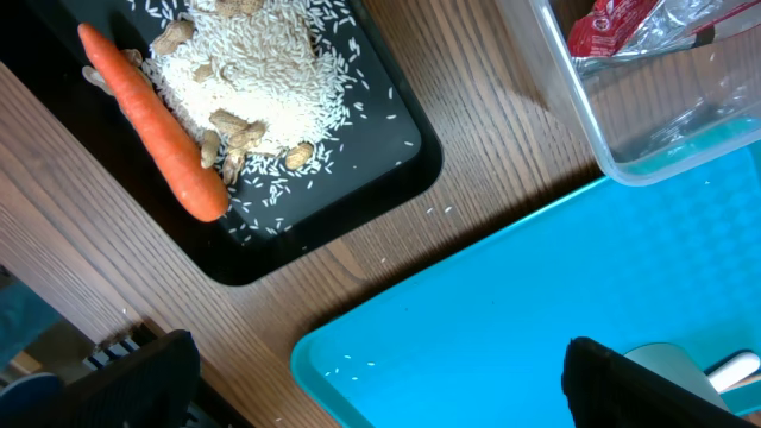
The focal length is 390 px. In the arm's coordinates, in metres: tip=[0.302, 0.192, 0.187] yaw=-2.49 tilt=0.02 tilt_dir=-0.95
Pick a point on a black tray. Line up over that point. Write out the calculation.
Black tray: pixel (384, 170)
Spot straight below the gripper: (381, 145)
Error right in the image ≈ 0.003 m
Error up in the image ≈ -0.019 m
Image right, in the arm's axes = (cos(yaw), sin(yaw)) = (cos(-2.49), sin(-2.49)) = (-0.795, -0.606)
Image up, in the arm's axes = (-sin(yaw), cos(yaw)) = (0.606, -0.795)
Move = error right × image right + error up × image up = 0.003 × (-0.795, -0.606) + (-0.019) × (0.606, -0.795) = (-0.014, 0.013) m
Goal = tip + move = (0.302, 0.192) + (-0.014, 0.013) = (0.288, 0.205) m
Length of the move = √((-0.014)² + 0.013²) = 0.019 m
Lined up to begin with (within 0.02 m)? 0.019 < 0.02, so yes
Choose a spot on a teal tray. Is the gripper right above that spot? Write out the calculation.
Teal tray: pixel (624, 268)
Spot straight below the gripper: (381, 145)
Error right in the image ≈ 0.199 m
Error up in the image ≈ -0.099 m
Image right, in the arm's axes = (cos(yaw), sin(yaw)) = (cos(-2.49), sin(-2.49)) = (-0.795, -0.606)
Image up, in the arm's axes = (-sin(yaw), cos(yaw)) = (0.606, -0.795)
Move = error right × image right + error up × image up = 0.199 × (-0.795, -0.606) + (-0.099) × (0.606, -0.795) = (-0.218, -0.042) m
Goal = tip + move = (0.302, 0.192) + (-0.218, -0.042) = (0.084, 0.150) m
Length of the move = √((-0.218)² + (-0.042)²) = 0.222 m
Lined up (within 0.02 m)? 0.222 ≥ 0.02, so no
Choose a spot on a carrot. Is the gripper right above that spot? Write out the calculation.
Carrot: pixel (196, 186)
Spot straight below the gripper: (381, 145)
Error right in the image ≈ -0.122 m
Error up in the image ≈ -0.021 m
Image right, in the arm's axes = (cos(yaw), sin(yaw)) = (cos(-2.49), sin(-2.49)) = (-0.795, -0.606)
Image up, in the arm's axes = (-sin(yaw), cos(yaw)) = (0.606, -0.795)
Move = error right × image right + error up × image up = -0.122 × (-0.795, -0.606) + (-0.021) × (0.606, -0.795) = (0.084, 0.091) m
Goal = tip + move = (0.302, 0.192) + (0.084, 0.091) = (0.386, 0.283) m
Length of the move = √(0.084² + 0.091²) = 0.124 m
Lined up (within 0.02 m)? 0.124 ≥ 0.02, so no
